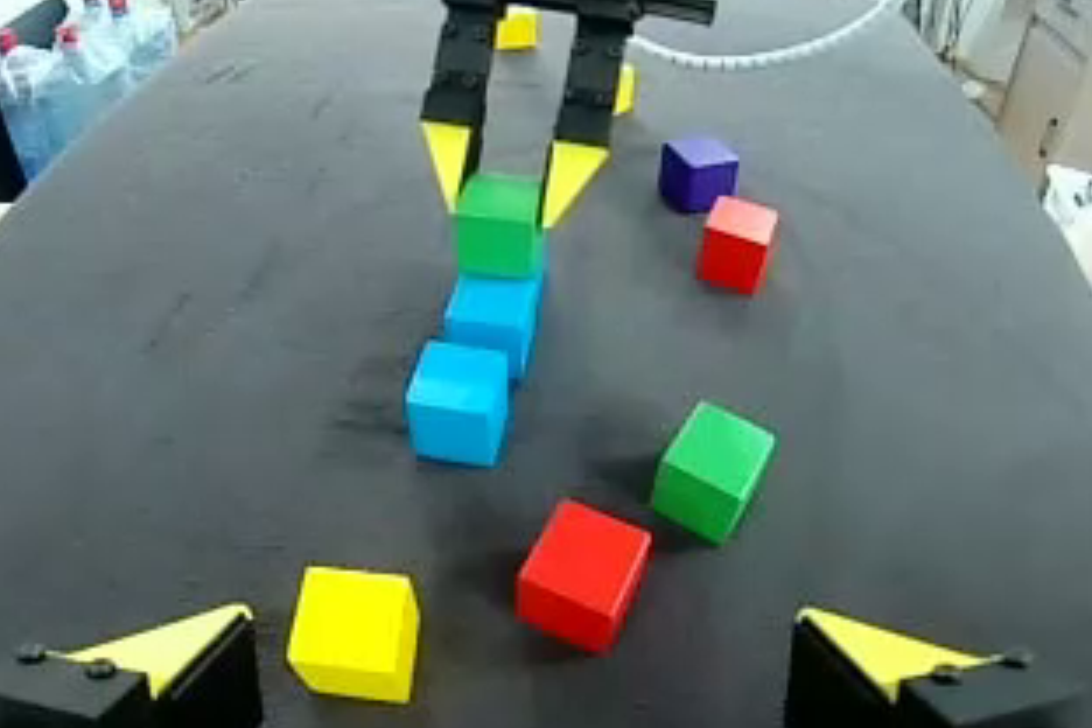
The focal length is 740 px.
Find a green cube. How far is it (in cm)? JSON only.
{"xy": [715, 460], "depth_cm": 23.1}
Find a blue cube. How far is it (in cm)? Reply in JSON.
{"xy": [460, 386], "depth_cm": 25.3}
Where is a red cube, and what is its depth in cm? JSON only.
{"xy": [582, 565], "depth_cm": 20.6}
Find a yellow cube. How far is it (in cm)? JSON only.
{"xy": [351, 649], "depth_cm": 18.5}
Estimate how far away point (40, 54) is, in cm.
158.6
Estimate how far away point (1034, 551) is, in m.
0.230
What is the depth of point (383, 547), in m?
0.240
